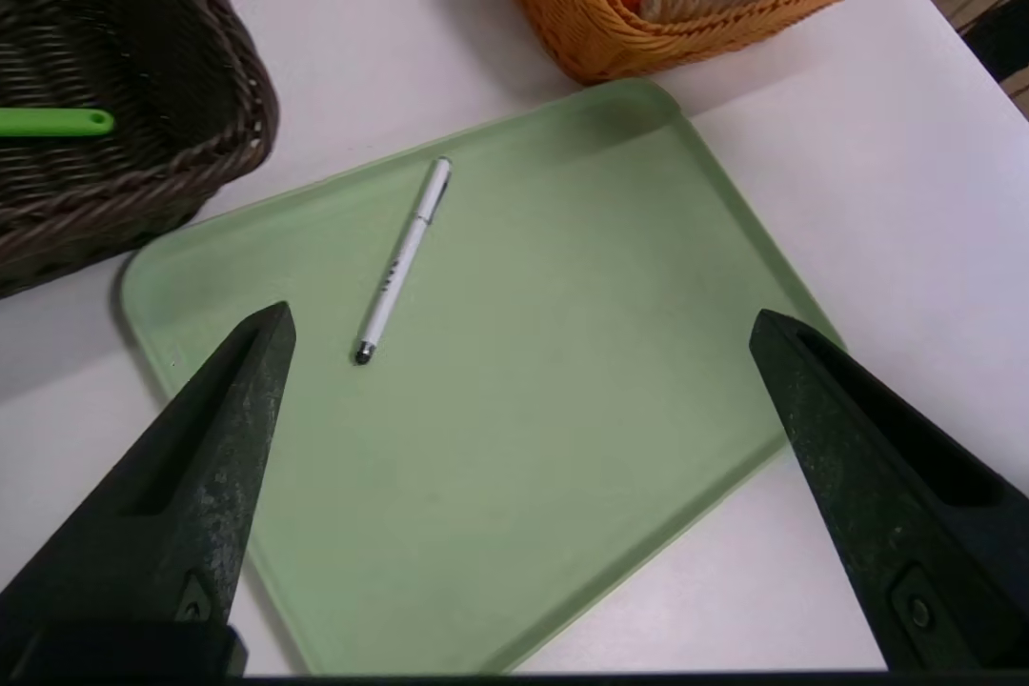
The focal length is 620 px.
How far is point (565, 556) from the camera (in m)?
0.321
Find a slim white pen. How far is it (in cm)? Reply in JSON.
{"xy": [438, 177], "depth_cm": 36.8}
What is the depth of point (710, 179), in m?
0.443
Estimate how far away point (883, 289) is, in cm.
45.7
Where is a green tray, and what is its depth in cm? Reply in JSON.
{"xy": [494, 465], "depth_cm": 32.7}
